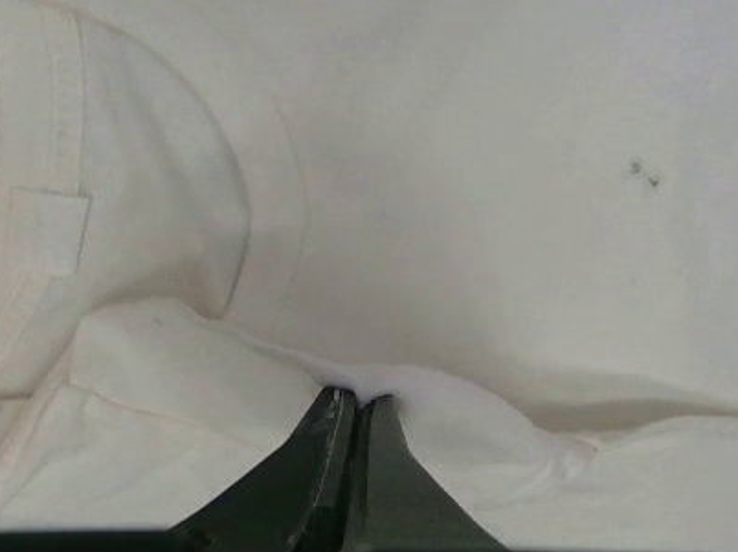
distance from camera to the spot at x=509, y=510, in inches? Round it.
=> Roughly 14 in from the viewpoint.
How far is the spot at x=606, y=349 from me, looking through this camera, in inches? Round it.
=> Somewhere near 14 in.
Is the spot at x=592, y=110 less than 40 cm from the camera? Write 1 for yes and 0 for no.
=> 1
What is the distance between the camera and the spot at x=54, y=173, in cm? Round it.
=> It's about 27 cm away.
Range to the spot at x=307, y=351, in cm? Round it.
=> The spot at x=307, y=351 sits about 31 cm away.
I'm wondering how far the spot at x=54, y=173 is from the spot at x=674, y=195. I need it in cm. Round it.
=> Close to 26 cm.
